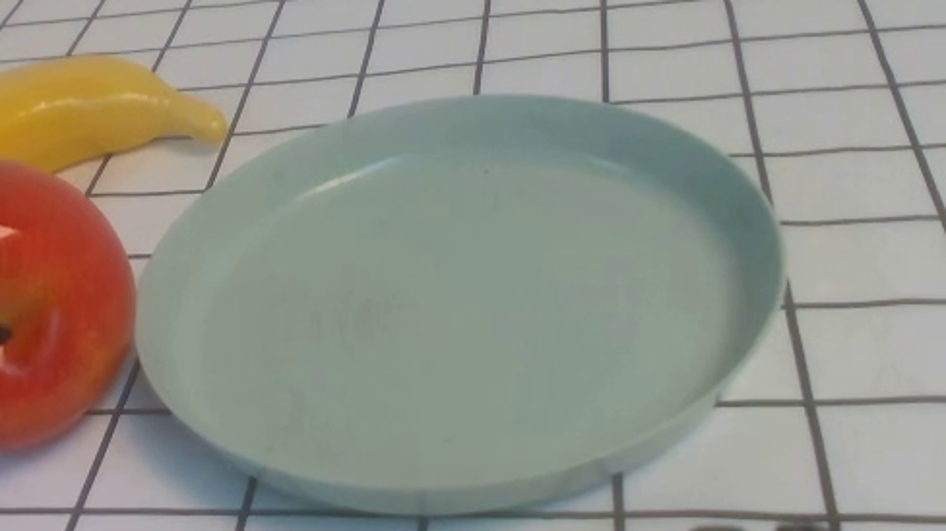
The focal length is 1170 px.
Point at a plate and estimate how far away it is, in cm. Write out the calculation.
Location: (470, 305)
Edge pixels: (139, 346), (783, 265)
Span in the image = √((783 − 139)² + (346 − 265)²) = 649 px
True span ≈ 18.7 cm
Depth = focal length × true span ÷ span in the image = 1170 × 18.7 ÷ 649 = 33.7 cm
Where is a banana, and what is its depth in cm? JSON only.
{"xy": [61, 113], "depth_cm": 44.5}
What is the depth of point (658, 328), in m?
0.339
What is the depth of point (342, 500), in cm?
30.7
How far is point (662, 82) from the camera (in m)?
0.450
